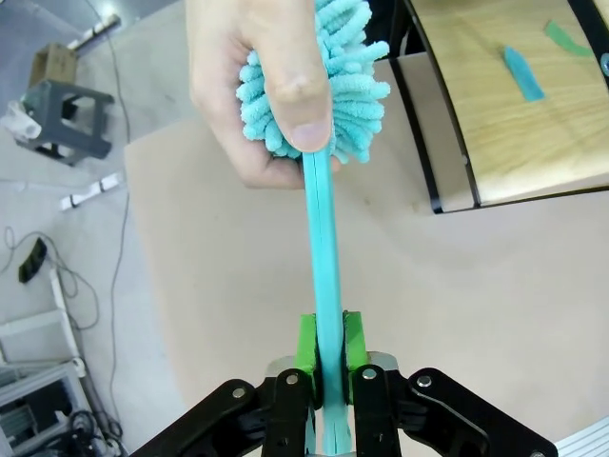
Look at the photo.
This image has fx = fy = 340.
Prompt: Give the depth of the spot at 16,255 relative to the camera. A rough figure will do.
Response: 162 centimetres

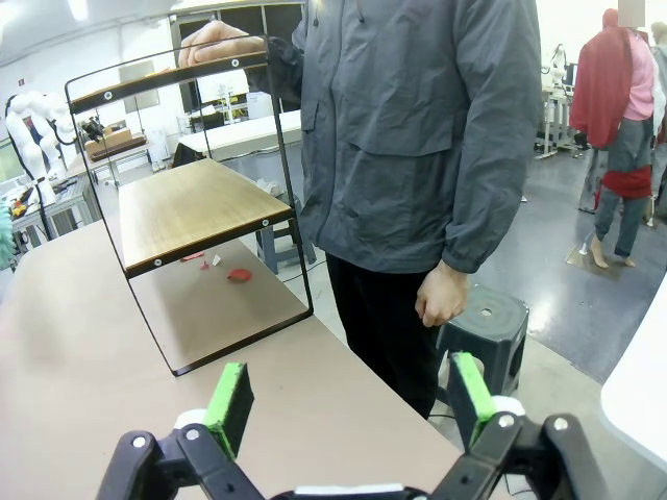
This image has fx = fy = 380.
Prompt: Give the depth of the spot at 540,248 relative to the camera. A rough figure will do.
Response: 208 centimetres

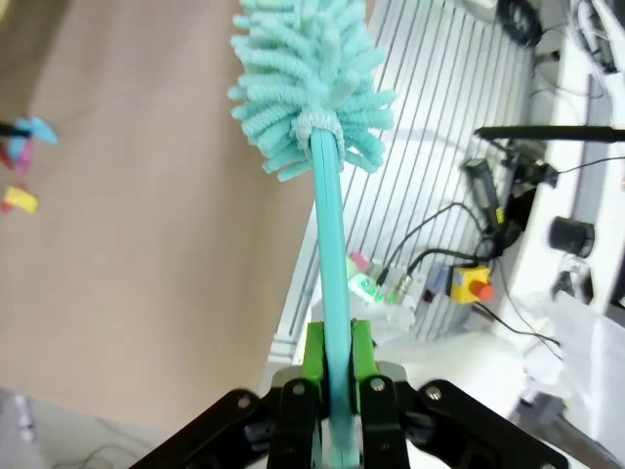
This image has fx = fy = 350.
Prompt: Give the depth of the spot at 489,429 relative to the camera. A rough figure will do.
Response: 8 centimetres

